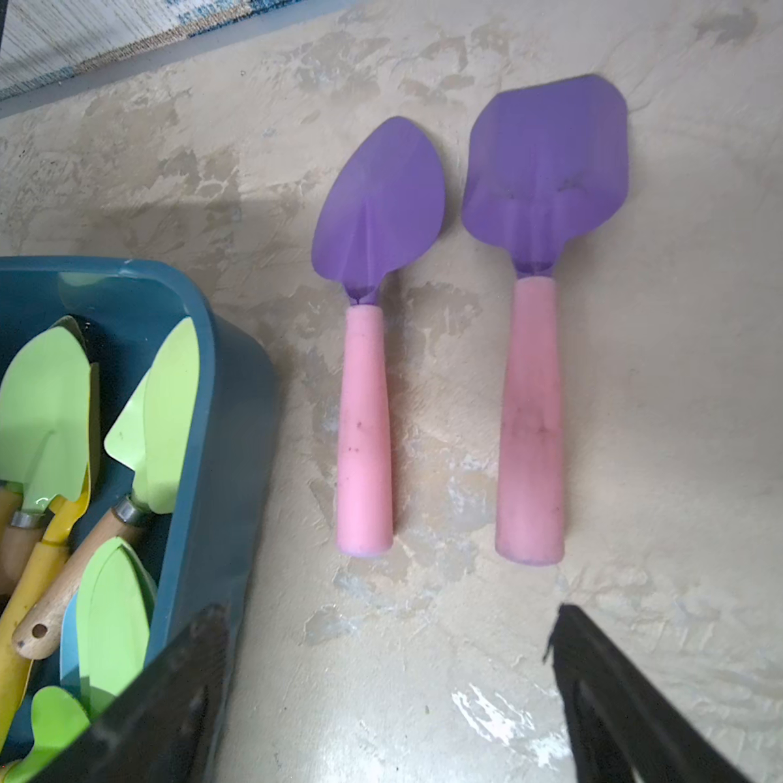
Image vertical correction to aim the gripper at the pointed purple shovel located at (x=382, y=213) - up
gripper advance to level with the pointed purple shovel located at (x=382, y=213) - 6.2in
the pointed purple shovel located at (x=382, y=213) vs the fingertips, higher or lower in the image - higher
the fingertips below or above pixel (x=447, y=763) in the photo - above
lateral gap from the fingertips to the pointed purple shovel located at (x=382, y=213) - left 0.2in
